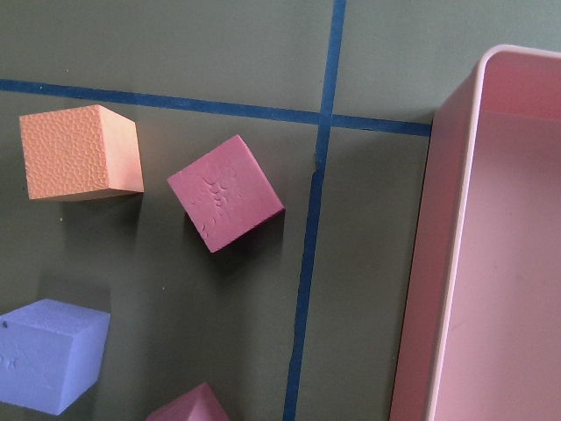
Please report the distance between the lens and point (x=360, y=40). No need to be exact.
approximately 33 centimetres

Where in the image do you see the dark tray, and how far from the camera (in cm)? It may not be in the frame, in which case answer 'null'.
null

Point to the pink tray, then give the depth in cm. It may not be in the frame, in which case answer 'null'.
(x=516, y=263), 33 centimetres

